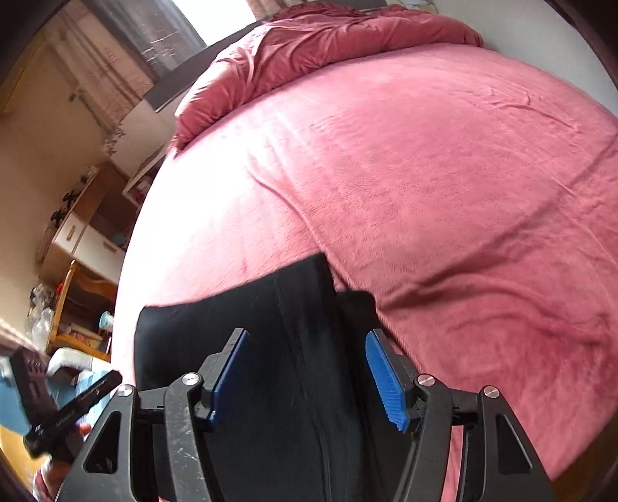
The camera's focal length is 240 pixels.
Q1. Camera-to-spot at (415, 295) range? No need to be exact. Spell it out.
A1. two hundred fourteen millimetres

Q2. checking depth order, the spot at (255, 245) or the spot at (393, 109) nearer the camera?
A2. the spot at (255, 245)

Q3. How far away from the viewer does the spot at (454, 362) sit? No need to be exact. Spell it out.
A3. one hundred seventy-one millimetres

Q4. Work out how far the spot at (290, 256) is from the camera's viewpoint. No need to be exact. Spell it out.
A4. two hundred ninety-two millimetres

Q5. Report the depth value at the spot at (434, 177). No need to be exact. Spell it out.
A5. two hundred sixty-eight millimetres

